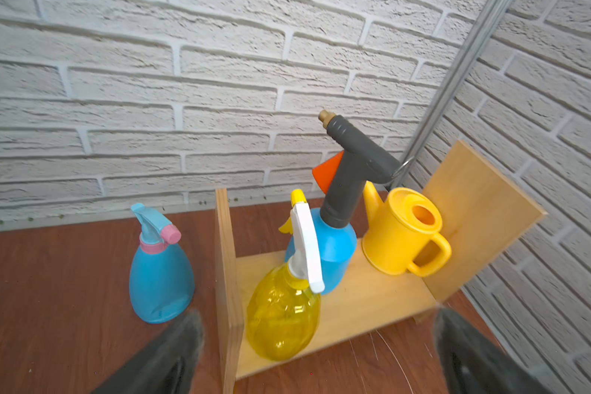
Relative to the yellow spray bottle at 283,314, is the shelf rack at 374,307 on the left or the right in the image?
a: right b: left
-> a: right
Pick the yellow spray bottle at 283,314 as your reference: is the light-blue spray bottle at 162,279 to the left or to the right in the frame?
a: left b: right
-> a: left
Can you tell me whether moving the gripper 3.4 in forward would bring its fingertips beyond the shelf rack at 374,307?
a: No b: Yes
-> a: No
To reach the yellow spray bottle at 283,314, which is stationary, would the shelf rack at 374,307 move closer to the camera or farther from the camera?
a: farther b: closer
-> b: closer
